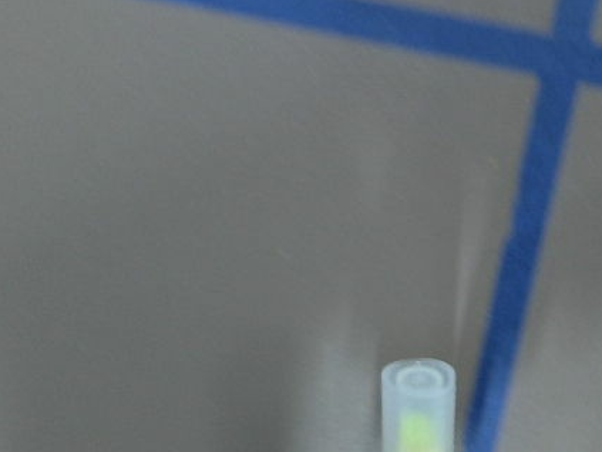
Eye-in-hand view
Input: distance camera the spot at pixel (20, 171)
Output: 204mm
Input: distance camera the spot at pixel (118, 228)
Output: 203mm
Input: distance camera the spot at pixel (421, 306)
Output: 194mm
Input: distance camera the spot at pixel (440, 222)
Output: 189mm
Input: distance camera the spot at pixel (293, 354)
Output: 203mm
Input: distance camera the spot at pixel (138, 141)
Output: 197mm
